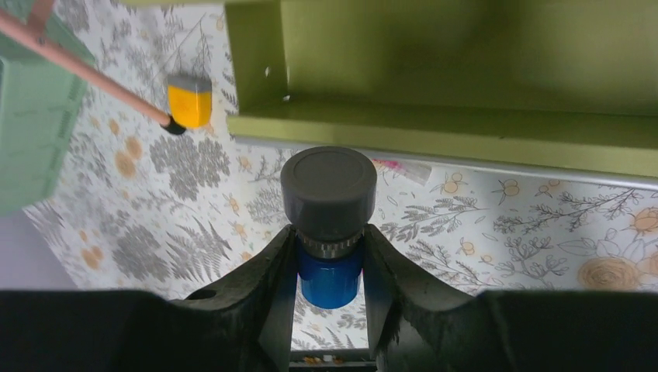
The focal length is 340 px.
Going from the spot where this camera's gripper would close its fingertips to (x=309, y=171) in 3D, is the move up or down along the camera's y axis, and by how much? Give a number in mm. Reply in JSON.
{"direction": "up", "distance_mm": 24}

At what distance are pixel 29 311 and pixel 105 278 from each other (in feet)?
2.41

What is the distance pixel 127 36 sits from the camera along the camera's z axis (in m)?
0.38

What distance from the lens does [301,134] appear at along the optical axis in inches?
6.76

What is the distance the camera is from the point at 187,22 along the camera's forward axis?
13.27 inches

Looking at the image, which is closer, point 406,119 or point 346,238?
point 346,238

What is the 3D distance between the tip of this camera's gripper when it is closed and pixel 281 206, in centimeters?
23.8

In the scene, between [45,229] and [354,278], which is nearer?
[354,278]

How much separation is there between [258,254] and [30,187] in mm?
608

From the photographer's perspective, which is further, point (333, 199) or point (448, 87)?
point (448, 87)

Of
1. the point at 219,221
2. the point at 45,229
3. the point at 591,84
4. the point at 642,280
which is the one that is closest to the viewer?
the point at 591,84

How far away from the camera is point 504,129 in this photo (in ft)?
0.48

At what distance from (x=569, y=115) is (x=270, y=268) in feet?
0.55

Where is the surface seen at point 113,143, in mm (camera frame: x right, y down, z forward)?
(-303, -64, 461)

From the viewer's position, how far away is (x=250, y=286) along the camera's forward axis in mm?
80

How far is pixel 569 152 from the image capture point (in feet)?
0.42

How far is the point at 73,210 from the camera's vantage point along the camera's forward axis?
1.895ft

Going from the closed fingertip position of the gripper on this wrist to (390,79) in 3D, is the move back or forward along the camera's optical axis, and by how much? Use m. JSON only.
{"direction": "forward", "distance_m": 0.049}

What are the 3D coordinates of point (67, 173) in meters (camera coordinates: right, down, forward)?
(-0.428, -0.027, 0.537)

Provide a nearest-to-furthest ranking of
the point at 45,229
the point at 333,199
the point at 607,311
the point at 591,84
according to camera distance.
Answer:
the point at 607,311
the point at 333,199
the point at 591,84
the point at 45,229

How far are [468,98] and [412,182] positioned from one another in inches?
5.02

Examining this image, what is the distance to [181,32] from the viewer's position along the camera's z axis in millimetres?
344

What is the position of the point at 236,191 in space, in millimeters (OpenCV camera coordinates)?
(-114, 1, 400)

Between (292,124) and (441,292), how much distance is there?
121mm

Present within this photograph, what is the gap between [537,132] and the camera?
5.50 inches

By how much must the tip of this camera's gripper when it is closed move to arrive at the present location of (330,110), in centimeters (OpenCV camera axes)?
(0.0, -6.3, 4.1)

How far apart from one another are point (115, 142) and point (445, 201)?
0.44 m
